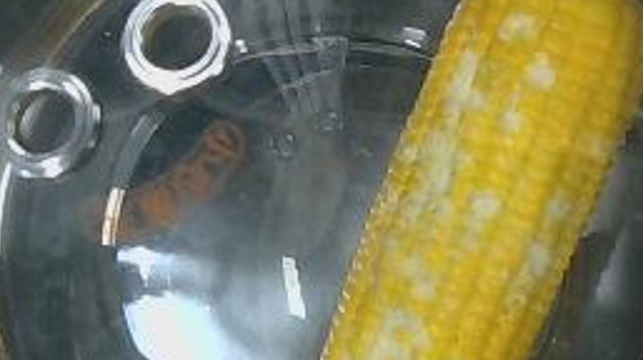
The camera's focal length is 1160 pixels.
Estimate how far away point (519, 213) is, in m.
0.264
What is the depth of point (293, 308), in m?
0.293
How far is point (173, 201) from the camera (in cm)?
27.8
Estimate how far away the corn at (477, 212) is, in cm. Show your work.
True size: about 4.6 cm
Edge pixels: (389, 175), (571, 253)
Size in pixels = sqrt((571 - 389)^2 + (253 - 175)^2) = 198 px
Distance = focal length * true size / size in pixels = 1160 * 4.6 / 198 = 26.9 cm
